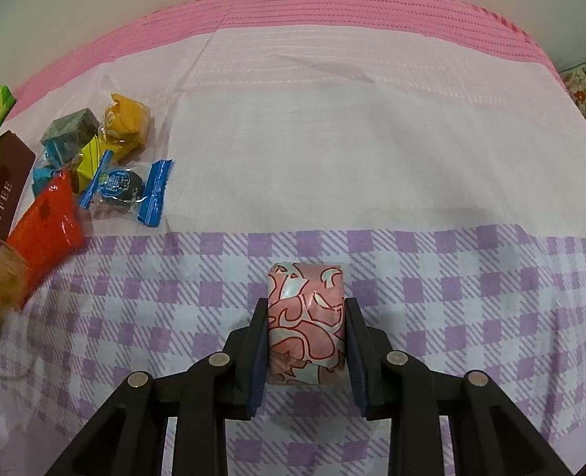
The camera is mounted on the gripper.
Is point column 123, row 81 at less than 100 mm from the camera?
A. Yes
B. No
B. No
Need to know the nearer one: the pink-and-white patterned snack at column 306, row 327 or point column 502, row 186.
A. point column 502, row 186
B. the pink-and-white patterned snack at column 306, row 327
B. the pink-and-white patterned snack at column 306, row 327
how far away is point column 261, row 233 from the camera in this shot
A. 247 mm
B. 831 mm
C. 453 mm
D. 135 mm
D. 135 mm
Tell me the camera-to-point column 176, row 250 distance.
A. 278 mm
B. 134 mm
B. 134 mm
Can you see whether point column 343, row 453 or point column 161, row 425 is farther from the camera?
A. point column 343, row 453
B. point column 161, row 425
A. point column 343, row 453
